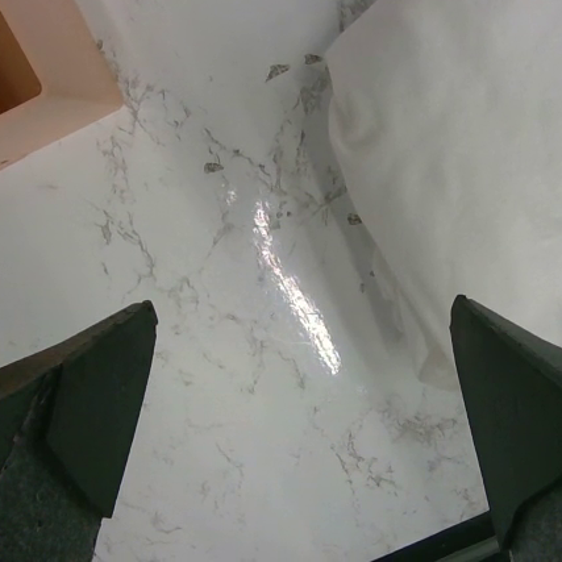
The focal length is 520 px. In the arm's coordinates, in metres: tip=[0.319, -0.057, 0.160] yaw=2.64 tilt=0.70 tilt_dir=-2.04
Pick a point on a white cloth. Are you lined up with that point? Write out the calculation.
White cloth: at (525, 107)
Going straight down, the gripper lands at: (310, 233)
Offset right in the image ≈ 0.096 m
Offset up in the image ≈ 0.065 m
Image right, in the arm's axes = (cos(yaw), sin(yaw)) = (cos(2.64), sin(2.64)) = (-0.877, 0.481)
Image up, in the arm's axes = (-sin(yaw), cos(yaw)) = (-0.481, -0.877)
Move = offset right * image right + offset up * image up = 0.096 * (-0.877, 0.481) + 0.065 * (-0.481, -0.877) = (-0.115, -0.011) m
New position = tip + move = (0.319, -0.057) + (-0.115, -0.011) = (0.204, -0.068) m
Length of the move = sqrt((-0.115)^2 + (-0.011)^2) = 0.116 m
Lined up (within 0.02 m)? 0.116 >= 0.02, so no
